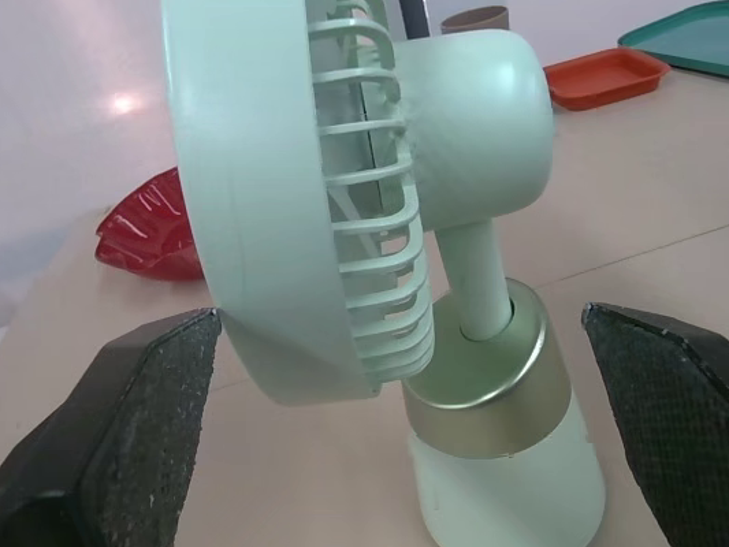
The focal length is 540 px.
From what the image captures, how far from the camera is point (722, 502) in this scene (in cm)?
6.4

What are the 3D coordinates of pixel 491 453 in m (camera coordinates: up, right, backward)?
(-0.060, 0.042, -0.176)

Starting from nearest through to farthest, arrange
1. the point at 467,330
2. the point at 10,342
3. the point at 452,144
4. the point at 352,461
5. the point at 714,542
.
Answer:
1. the point at 714,542
2. the point at 452,144
3. the point at 467,330
4. the point at 352,461
5. the point at 10,342

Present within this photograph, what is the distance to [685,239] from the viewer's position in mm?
335

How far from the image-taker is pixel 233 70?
0.085 m

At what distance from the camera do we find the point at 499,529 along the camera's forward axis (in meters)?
0.195

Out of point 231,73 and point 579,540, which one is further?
point 579,540

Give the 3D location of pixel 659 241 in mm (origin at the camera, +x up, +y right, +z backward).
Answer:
(21, 191, -341)

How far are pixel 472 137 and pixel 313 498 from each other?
0.196 m

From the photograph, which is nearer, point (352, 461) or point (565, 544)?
point (565, 544)

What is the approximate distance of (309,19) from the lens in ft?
0.311

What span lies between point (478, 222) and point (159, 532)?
10.7cm

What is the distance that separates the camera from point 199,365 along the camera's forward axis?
8.8 centimetres

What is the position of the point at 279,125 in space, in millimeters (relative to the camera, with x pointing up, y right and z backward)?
(23, -13, -85)

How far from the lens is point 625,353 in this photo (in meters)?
0.088

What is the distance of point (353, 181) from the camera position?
0.307 feet

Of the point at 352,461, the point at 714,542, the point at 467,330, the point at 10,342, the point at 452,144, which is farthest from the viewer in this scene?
the point at 10,342

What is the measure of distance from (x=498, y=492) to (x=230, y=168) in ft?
0.502

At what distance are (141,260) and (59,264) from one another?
13.8 centimetres

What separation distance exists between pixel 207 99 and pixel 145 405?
0.154 feet

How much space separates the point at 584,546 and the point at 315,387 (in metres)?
0.159

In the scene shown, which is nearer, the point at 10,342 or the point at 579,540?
the point at 579,540

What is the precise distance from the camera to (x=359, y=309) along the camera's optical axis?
9.7 cm
